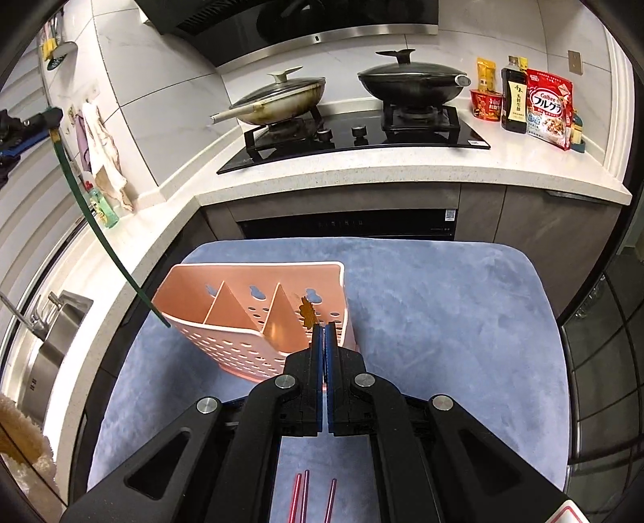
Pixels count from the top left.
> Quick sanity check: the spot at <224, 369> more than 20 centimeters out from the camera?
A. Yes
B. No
A.
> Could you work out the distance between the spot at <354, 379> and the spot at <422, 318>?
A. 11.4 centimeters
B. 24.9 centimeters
B.
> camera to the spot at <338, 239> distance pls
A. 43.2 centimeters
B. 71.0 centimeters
A.
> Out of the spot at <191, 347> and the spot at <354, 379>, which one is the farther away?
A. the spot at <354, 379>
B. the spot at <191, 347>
B.
